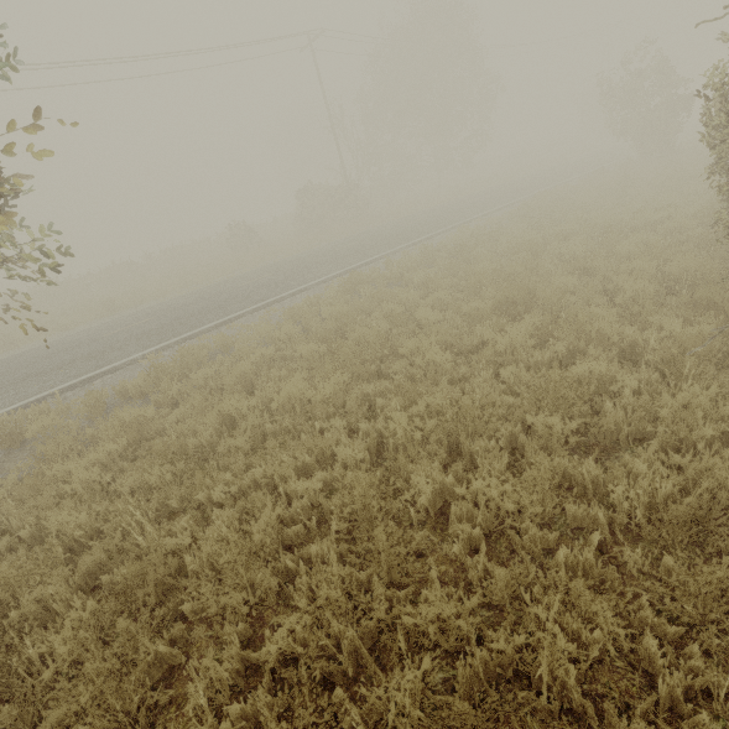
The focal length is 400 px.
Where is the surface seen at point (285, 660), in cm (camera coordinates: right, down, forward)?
(-64, 238, 324)

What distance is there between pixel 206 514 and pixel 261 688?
8.39 feet

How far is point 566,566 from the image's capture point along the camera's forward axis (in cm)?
318

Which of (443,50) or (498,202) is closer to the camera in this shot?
(498,202)

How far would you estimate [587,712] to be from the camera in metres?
2.39

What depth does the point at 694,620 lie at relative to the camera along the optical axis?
2698 mm

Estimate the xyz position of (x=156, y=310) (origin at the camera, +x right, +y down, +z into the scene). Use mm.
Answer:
(-8070, -2134, 15522)

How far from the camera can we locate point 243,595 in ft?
11.4

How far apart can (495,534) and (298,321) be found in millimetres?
8032

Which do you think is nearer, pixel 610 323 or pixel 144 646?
pixel 144 646

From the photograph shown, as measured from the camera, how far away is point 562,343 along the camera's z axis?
601 cm

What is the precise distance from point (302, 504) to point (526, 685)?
8.46 feet

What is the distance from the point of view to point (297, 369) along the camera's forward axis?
27.6 feet

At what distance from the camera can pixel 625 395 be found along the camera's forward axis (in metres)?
4.64

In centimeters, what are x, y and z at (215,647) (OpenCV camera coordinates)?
(-119, 227, 323)

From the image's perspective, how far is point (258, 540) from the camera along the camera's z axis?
3.63m

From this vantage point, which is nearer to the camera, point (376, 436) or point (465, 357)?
point (376, 436)

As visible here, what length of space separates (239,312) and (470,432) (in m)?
9.65

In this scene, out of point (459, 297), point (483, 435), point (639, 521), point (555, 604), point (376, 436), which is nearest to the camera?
point (555, 604)

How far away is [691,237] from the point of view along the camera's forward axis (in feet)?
30.1

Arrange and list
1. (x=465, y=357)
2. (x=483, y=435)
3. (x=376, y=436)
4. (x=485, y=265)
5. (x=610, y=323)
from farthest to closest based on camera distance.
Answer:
(x=485, y=265)
(x=465, y=357)
(x=610, y=323)
(x=376, y=436)
(x=483, y=435)

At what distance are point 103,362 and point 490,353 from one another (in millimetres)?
10263
